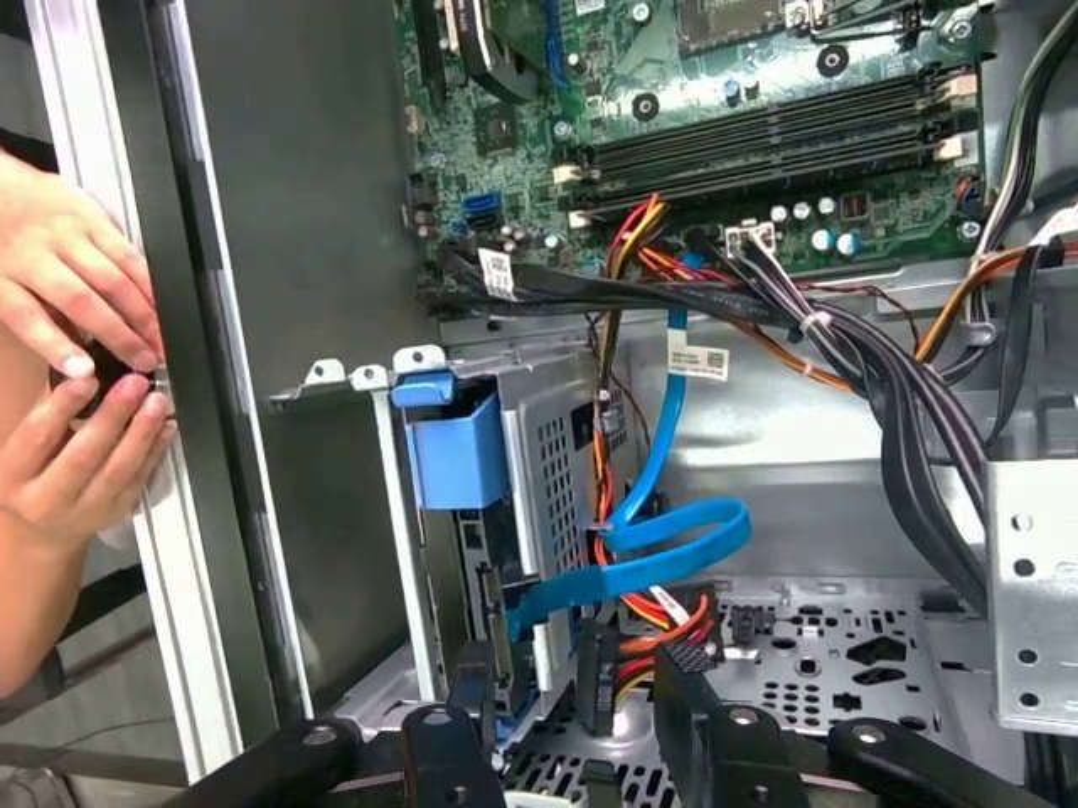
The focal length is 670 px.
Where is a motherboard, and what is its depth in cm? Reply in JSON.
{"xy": [811, 125], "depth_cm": 26.0}
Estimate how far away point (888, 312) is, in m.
0.27
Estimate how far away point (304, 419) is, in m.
0.24
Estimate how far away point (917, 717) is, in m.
0.21
